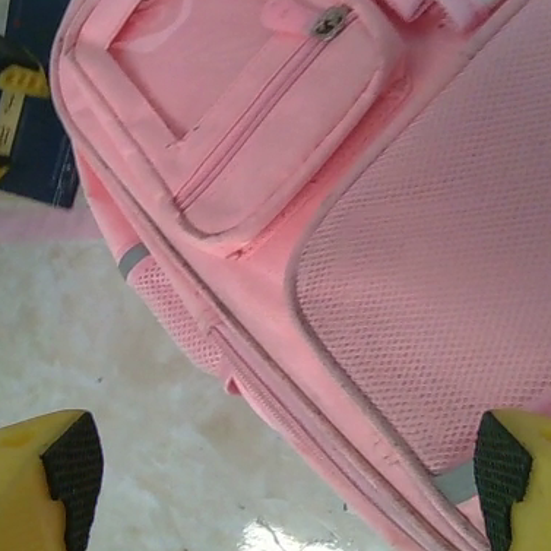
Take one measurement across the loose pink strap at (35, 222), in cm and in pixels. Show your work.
Actual size ≈ 3.3 cm
Opposite edges: (35, 203), (35, 243)
Size in pixels = 243 − 203 = 40 px
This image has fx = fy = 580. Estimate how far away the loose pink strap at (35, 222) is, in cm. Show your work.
Depth = focal length × actual size ÷ size in pixels = 580 × 3.3 ÷ 40 = 47.9 cm
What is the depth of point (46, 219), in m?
0.464
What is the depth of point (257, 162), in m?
0.218
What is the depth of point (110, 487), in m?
0.382
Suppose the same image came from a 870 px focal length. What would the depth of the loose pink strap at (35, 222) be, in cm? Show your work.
Depth = focal length × actual size ÷ size in pixels = 870 × 3.3 ÷ 40 = 71.8 cm
